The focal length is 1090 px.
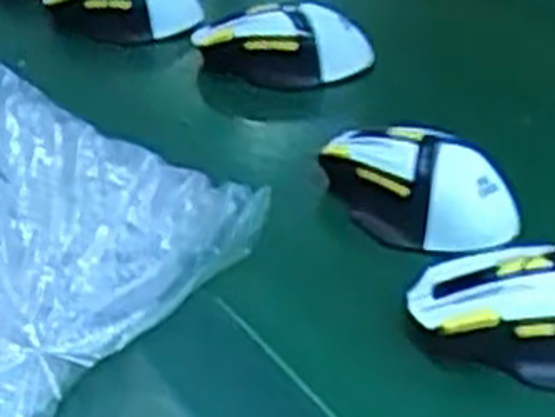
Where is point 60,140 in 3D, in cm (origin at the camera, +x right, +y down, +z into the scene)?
(-12.9, -4.0, 64.5)

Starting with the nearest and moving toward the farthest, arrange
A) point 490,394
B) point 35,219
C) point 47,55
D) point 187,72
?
point 490,394
point 35,219
point 187,72
point 47,55

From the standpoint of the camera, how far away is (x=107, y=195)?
59.7 centimetres

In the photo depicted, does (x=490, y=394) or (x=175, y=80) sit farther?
(x=175, y=80)

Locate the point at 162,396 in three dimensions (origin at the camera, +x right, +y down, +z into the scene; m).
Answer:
(-0.054, 0.088, 0.508)

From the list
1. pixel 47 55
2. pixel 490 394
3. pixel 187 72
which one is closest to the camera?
pixel 490 394

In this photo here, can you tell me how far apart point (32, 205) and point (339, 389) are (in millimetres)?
194

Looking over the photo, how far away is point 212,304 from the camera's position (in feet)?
1.877

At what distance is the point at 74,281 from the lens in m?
0.532

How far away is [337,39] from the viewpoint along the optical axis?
82.7 cm

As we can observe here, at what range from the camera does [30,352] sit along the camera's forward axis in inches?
19.37

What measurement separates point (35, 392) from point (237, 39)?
14.51 inches

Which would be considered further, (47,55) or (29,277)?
(47,55)

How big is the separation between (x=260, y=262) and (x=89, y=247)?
10.3 cm

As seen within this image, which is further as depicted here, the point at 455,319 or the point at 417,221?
the point at 417,221

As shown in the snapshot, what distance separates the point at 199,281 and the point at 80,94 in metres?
0.348

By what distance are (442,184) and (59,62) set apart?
0.419 m

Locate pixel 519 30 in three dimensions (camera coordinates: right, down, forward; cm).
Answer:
(21.2, -15.7, 99.9)

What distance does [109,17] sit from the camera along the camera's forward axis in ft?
2.809

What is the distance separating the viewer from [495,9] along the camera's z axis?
3.253 ft

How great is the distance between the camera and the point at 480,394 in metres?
0.505

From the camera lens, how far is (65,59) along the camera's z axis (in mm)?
893

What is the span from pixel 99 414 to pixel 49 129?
0.220 meters
